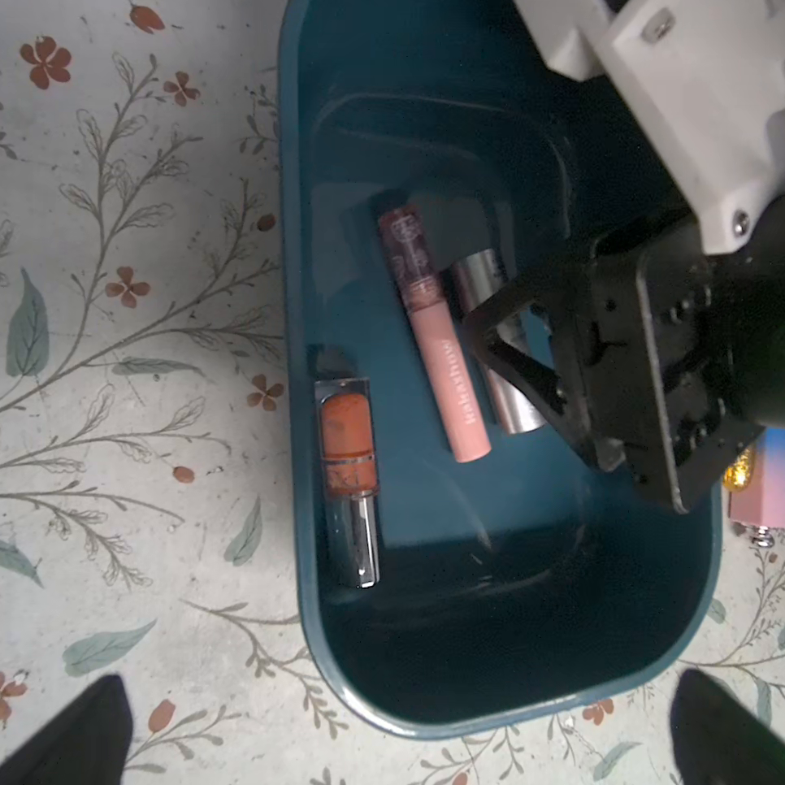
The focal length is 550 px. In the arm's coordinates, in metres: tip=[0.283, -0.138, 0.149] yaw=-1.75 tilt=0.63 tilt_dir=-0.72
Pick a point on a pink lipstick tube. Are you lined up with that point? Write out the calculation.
Pink lipstick tube: at (405, 242)
Where the gripper would land if lowered straight down: (315, 590)
Gap right in the picture ≈ 0.046 m
Gap up in the picture ≈ 0.114 m
Picture right, in the arm's axes = (cos(yaw), sin(yaw)) = (cos(-1.75), sin(-1.75)) = (-0.178, -0.984)
Picture up, in the arm's axes = (-sin(yaw), cos(yaw)) = (0.984, -0.178)
Move = gap right * picture right + gap up * picture up = 0.046 * (-0.178, -0.984) + 0.114 * (0.984, -0.178) = (0.104, -0.066) m
Goal = tip + move = (0.283, -0.138) + (0.104, -0.066) = (0.387, -0.204) m
Length of the move = sqrt(0.104^2 + (-0.066)^2) = 0.123 m
Lined up (within 0.02 m)? 0.123 >= 0.02, so no
